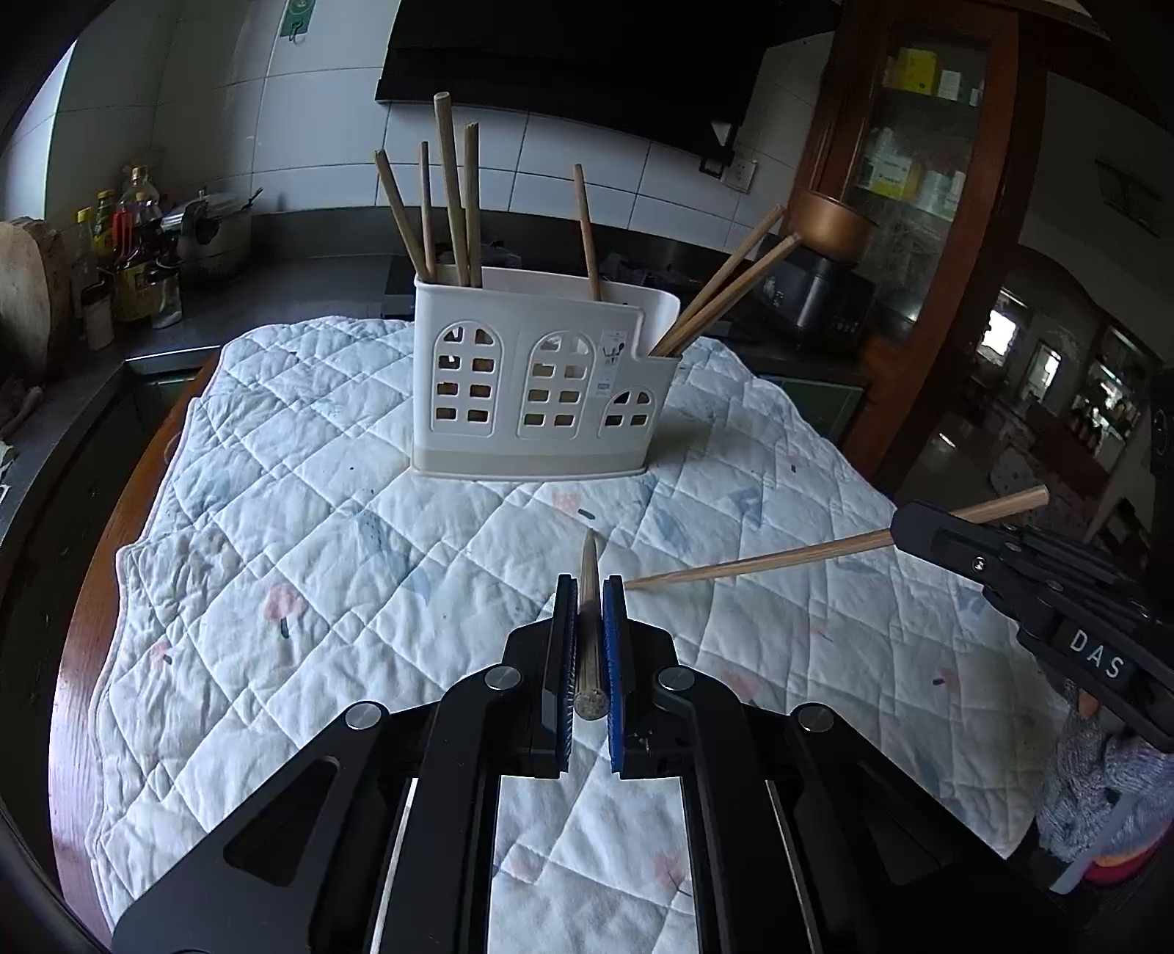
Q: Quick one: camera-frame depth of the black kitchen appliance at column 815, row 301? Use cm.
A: approx. 90 centimetres
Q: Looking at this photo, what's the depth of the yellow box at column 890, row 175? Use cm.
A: approx. 87 centimetres
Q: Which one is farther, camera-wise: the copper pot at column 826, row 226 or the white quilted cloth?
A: the copper pot
